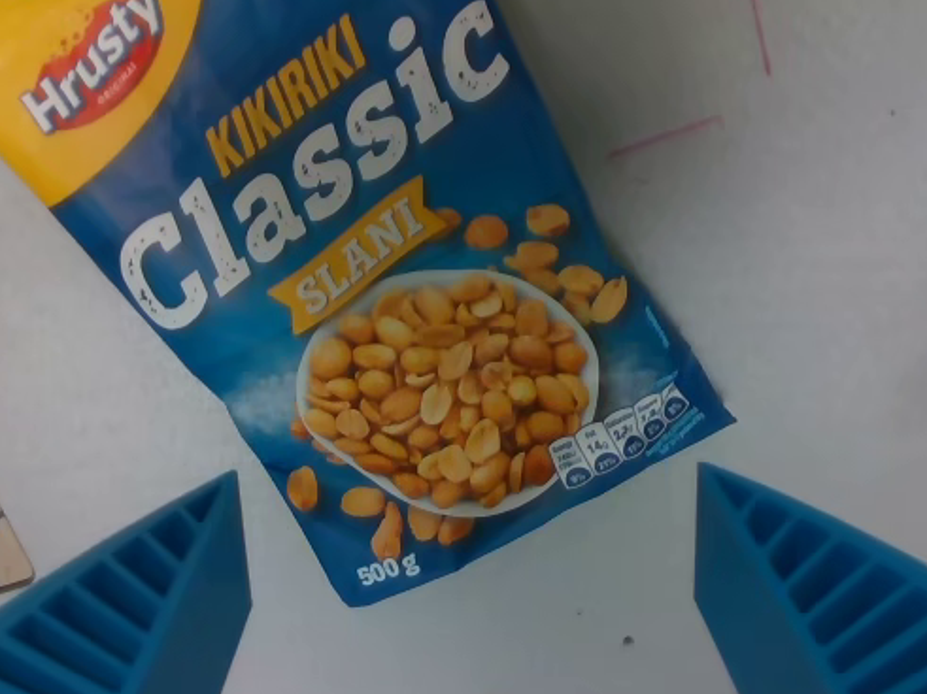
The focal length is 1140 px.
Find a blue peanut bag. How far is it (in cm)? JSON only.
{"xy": [299, 148], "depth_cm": 26.9}
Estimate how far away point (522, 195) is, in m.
0.27
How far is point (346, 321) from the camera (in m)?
0.29
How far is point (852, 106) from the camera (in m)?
0.29
